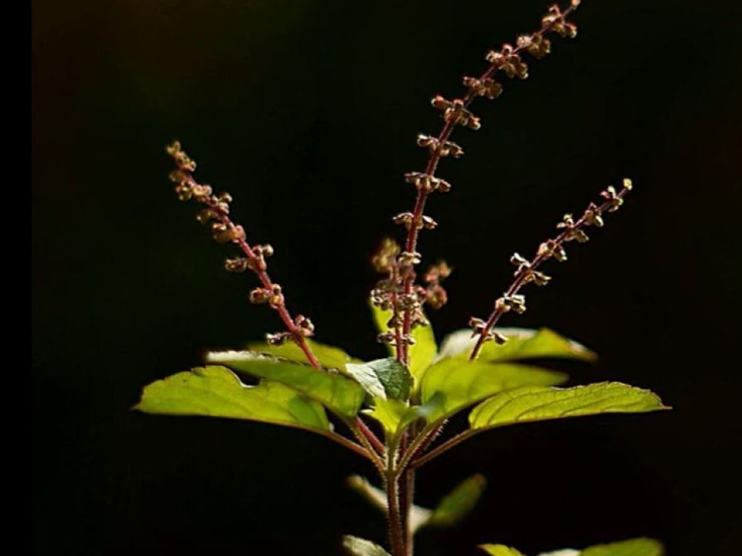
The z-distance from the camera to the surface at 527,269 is 0.317 meters.
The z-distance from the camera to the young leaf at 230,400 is 0.291 meters.
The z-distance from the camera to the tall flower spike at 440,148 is 0.310 meters.
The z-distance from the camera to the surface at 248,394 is 0.292 meters.
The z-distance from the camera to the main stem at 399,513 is 0.315 meters.
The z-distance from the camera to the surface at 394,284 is 0.302 meters.
